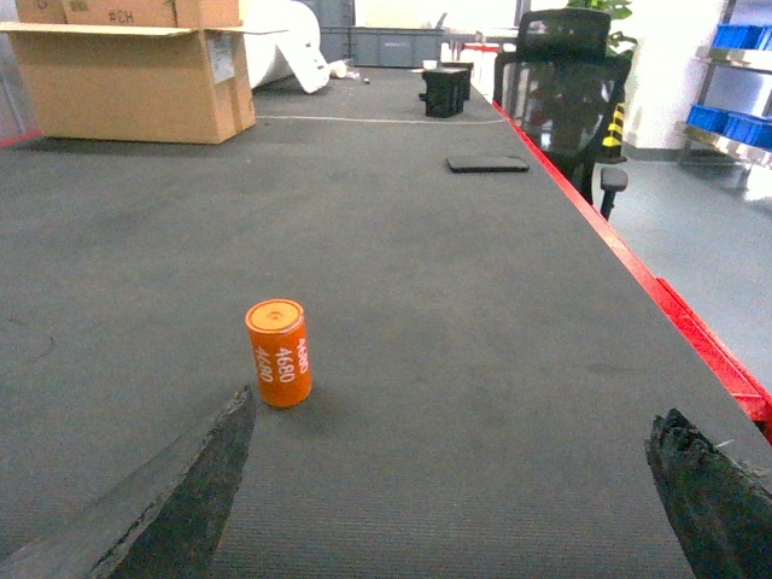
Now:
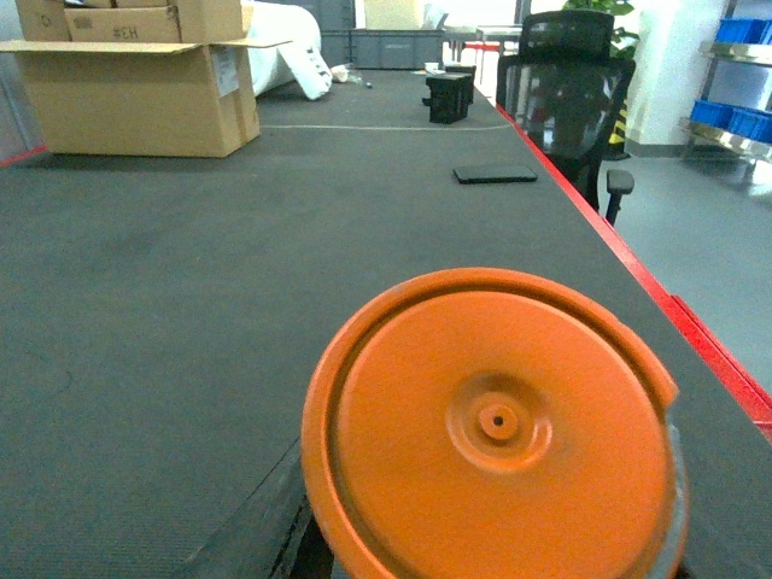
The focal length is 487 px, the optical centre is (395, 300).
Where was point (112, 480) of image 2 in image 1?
[90, 437]
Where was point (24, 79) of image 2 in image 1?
[18, 60]
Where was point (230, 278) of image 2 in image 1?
[219, 254]
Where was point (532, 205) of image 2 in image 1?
[523, 193]
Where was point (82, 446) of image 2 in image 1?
[61, 406]
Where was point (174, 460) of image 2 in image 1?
[153, 419]
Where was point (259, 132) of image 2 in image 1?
[255, 121]
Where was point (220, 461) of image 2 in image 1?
[198, 421]
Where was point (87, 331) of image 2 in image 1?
[72, 300]
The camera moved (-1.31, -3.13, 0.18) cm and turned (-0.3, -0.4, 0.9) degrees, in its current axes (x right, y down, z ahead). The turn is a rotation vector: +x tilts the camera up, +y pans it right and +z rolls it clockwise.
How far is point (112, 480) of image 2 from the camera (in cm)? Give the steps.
Match in image 1: (90, 437)
Lens distortion: small
Without the rotation = (90, 437) rotated by (0.3, 0.4, -0.9) degrees = (97, 438)
Parallax in y = 438 - 480 = -42 px
Pixels from centre = 438 - 300 = 138 px
Depth = (focal length * move down - pixels from centre * move ahead) / parallax = (487 * (-3.13) - 138 * 0.18) / (-42) = (-1524.31 - 24.84) / (-42) = -1549.15 / (-42) = 36.9 cm
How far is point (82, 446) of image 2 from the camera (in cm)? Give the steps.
Match in image 1: (61, 406)
Lens distortion: small
Without the rotation = (61, 406) rotated by (0.3, 0.4, -0.9) degrees = (68, 408)
Parallax in y = 408 - 446 = -38 px
Pixels from centre = 408 - 300 = 108 px
Depth = (focal length * move down - pixels from centre * move ahead) / parallax = (487 * (-3.13) - 108 * 0.18) / (-38) = (-1524.31 - 19.44) / (-38) = -1543.75 / (-38) = 40.6 cm
